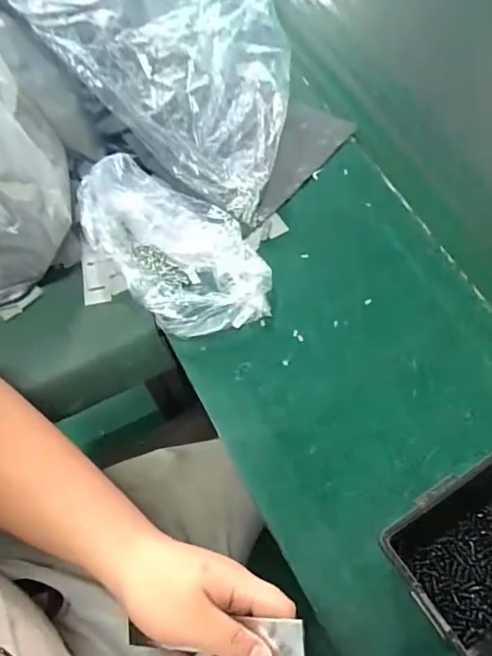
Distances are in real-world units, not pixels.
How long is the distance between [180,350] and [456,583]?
30.4 centimetres

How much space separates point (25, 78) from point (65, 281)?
0.211 m

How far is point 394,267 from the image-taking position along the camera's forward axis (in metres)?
0.485

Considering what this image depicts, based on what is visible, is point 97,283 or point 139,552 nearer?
point 139,552

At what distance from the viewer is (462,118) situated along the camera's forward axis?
1.533m

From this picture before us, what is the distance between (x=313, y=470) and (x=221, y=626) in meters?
0.153

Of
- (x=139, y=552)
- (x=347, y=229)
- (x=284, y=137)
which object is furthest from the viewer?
(x=284, y=137)

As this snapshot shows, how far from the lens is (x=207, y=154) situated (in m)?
0.548

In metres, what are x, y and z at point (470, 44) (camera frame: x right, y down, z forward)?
(0.598, -0.726, 1.414)

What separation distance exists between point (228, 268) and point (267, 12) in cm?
26.7

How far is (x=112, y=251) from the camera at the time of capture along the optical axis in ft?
1.506

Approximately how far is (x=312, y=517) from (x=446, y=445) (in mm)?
132

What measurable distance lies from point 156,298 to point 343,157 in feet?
0.883

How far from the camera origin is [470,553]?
13.24 inches

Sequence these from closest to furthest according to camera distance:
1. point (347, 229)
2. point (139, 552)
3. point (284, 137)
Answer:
1. point (139, 552)
2. point (347, 229)
3. point (284, 137)

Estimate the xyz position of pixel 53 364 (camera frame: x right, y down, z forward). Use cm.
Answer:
(-17.3, 3.6, 43.2)

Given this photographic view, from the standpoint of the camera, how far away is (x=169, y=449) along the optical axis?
52.2 cm

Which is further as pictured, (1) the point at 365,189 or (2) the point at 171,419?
(2) the point at 171,419

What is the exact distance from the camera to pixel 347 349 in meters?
0.440

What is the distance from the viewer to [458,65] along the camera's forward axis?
144.6 cm

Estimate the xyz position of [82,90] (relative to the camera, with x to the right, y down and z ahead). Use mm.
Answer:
(-159, -224, 522)

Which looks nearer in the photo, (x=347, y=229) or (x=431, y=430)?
(x=431, y=430)

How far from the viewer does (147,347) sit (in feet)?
1.476
